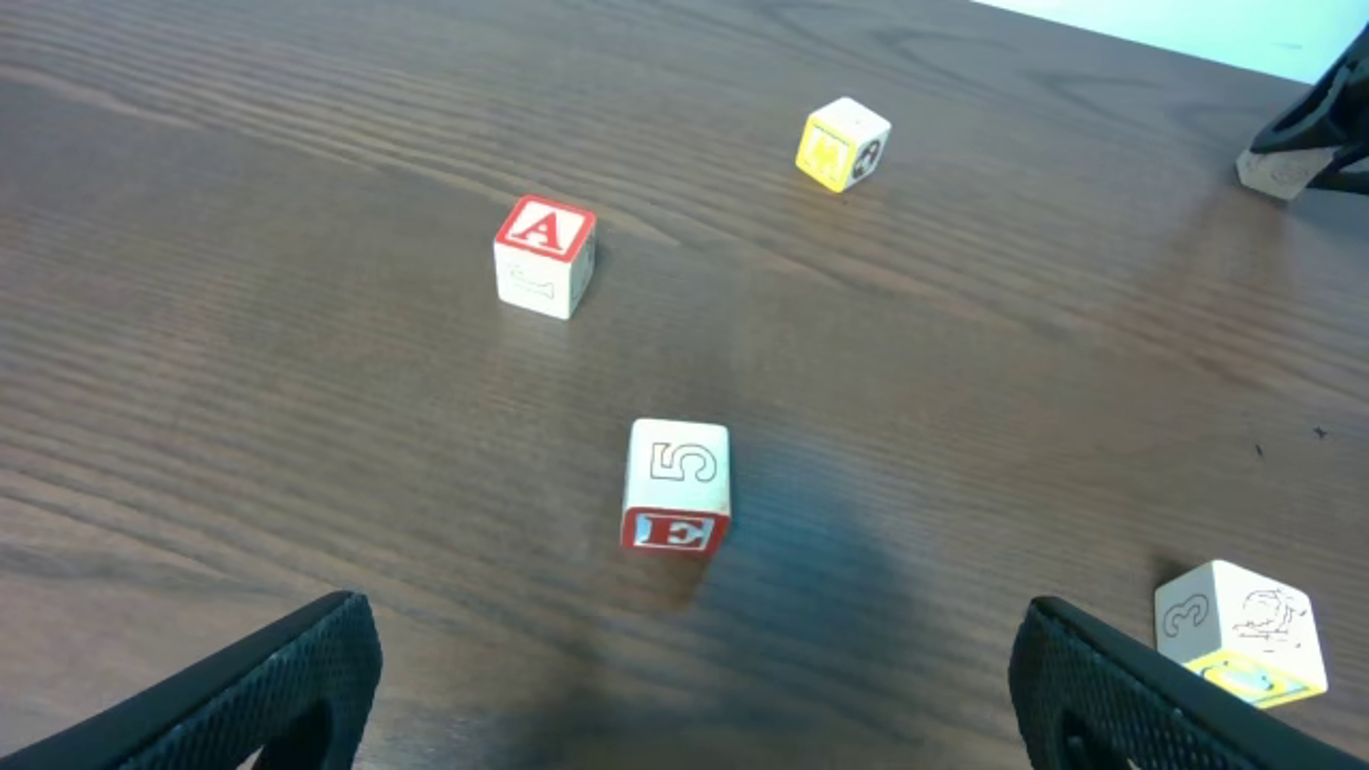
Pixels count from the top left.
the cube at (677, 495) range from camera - 19.8 centimeters
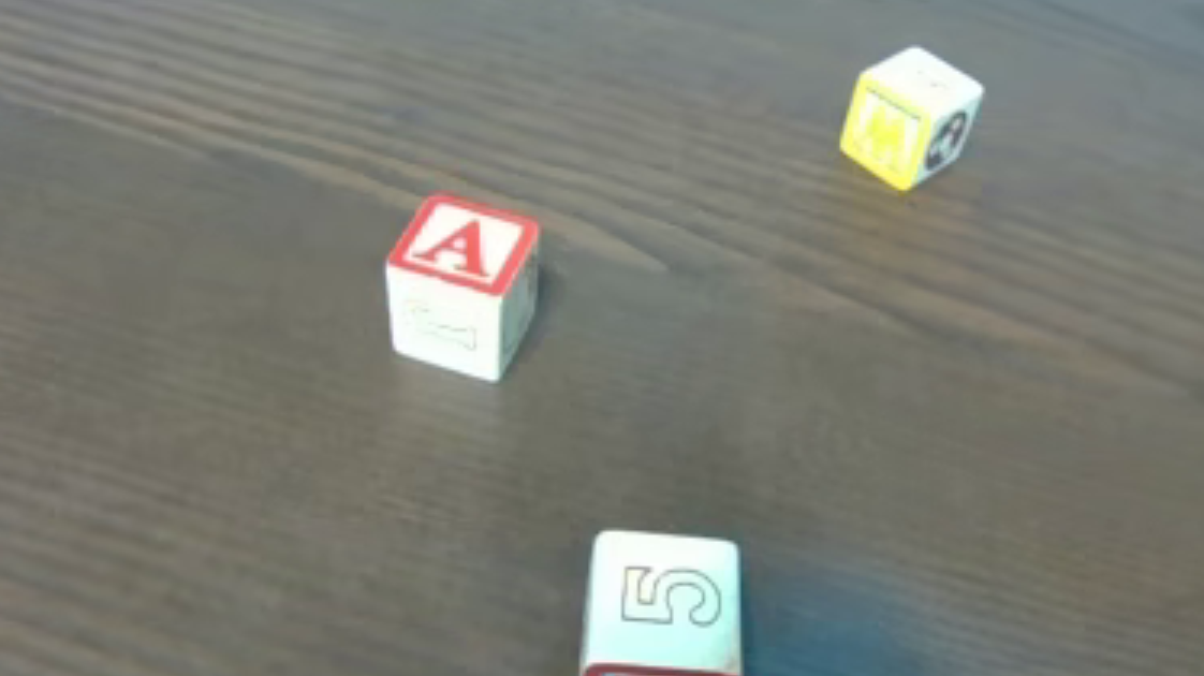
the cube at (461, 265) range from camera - 25.1 centimeters
